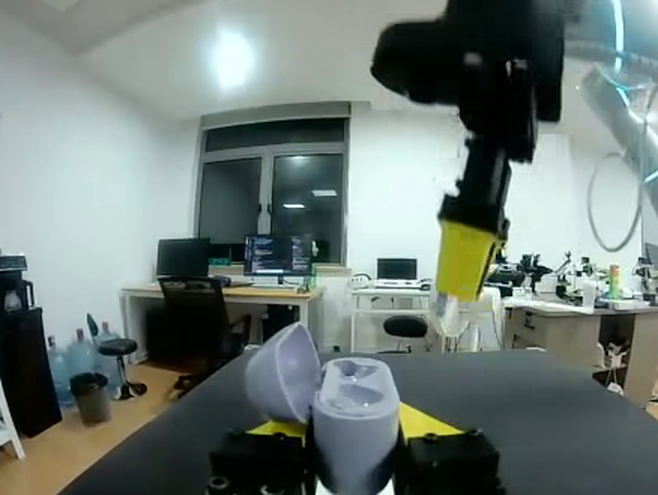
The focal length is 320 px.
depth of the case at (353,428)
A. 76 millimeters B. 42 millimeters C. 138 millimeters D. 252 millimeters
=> A. 76 millimeters
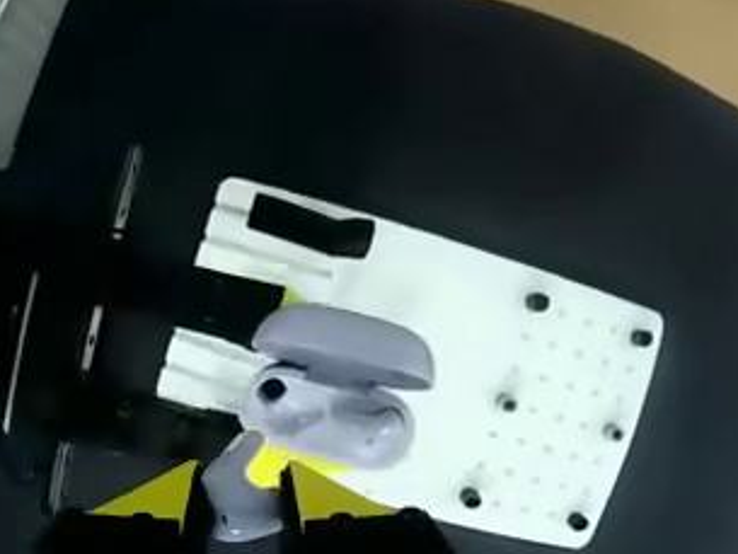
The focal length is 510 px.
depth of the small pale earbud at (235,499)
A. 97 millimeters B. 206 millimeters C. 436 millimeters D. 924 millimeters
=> A. 97 millimeters
